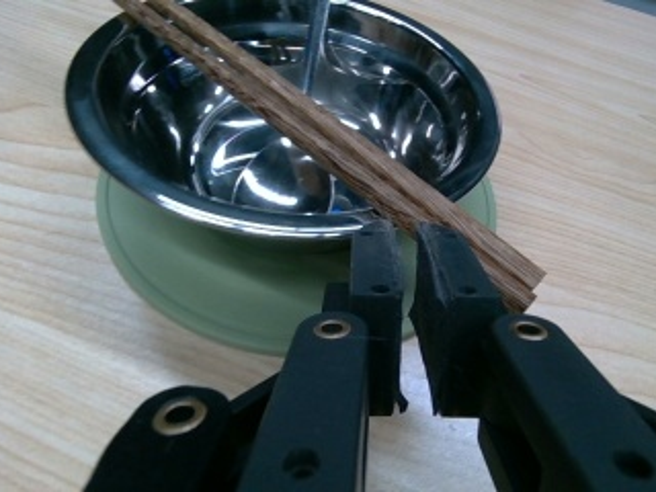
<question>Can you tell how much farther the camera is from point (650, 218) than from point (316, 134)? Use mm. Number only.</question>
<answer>79</answer>
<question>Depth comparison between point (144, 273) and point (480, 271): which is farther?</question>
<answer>point (144, 273)</answer>
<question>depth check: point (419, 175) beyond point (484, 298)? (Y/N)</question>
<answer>Y</answer>
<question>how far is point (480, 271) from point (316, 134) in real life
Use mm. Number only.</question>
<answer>63</answer>
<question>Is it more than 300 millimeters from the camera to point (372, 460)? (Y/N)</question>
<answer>N</answer>
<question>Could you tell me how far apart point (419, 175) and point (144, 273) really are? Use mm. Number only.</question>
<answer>104</answer>
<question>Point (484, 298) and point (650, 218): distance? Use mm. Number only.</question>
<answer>183</answer>
